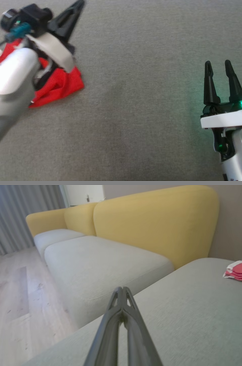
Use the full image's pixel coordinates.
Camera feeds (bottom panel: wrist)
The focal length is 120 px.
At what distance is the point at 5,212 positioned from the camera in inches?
93.64

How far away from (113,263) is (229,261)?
53.7cm

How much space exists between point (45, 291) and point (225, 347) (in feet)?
4.241

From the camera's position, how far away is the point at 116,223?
3.572 ft

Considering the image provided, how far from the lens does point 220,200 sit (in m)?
0.706

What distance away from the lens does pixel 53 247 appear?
1118 mm

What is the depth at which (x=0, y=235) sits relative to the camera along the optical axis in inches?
96.04

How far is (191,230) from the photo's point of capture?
0.625m

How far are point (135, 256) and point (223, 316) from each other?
49.1cm

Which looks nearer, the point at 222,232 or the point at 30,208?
the point at 222,232

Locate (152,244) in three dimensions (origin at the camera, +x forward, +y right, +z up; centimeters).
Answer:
(81.3, 21.1, 20.1)

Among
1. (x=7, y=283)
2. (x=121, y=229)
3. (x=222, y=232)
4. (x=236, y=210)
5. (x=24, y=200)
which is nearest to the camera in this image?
(x=236, y=210)

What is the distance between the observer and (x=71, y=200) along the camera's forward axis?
2.528 meters

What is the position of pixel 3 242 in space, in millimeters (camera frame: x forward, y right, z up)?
(2494, -2442, 697)

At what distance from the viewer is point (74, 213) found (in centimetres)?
176.8

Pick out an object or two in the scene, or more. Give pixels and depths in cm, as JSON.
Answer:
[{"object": "smooth yellow backrest", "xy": [156, 222], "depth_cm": 74.3}]

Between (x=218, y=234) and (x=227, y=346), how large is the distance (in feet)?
2.640

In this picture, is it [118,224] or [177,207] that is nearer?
[177,207]
